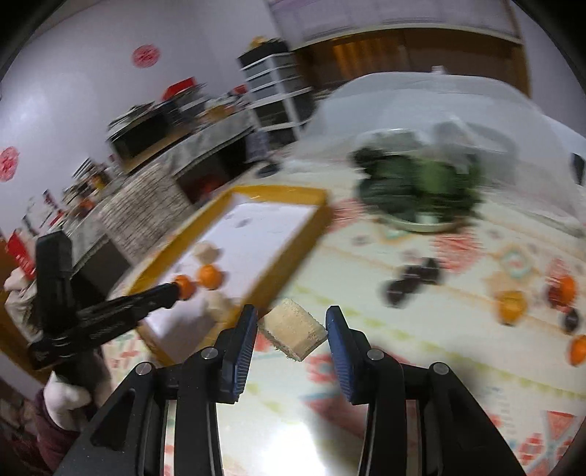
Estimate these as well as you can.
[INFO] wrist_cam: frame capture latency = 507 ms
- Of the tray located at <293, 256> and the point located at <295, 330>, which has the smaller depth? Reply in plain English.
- In this photo, of the tray located at <293, 256> and the point located at <295, 330>, the one closer to the camera is the point located at <295, 330>.
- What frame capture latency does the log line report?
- The log line reports a frame capture latency of 507 ms.
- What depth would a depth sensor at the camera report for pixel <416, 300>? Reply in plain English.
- In this image, the depth of pixel <416, 300> is roughly 0.202 m.
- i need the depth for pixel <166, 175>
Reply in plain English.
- From the lens, pixel <166, 175> is about 0.914 m away.
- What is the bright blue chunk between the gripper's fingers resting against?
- The chunk between the fingers isn't blue; it is a pale, light-brown colour, and the dark fingertips are on either side of it.
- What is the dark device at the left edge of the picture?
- Another robot gripper or arm
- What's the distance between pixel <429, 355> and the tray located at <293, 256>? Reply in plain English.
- Between pixel <429, 355> and the tray located at <293, 256>, the distance is 0.190 m.
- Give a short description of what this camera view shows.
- A dark two-fingered gripper holds a pale, light-brown chunk above a table with a white strip and a patterned cloth. Fruit-like items and a box with a few things inside sit on the table, and another dark gripper is off to one side. The background is blurry, with a clear plastic-looking cover and a stack of drawers or trays.
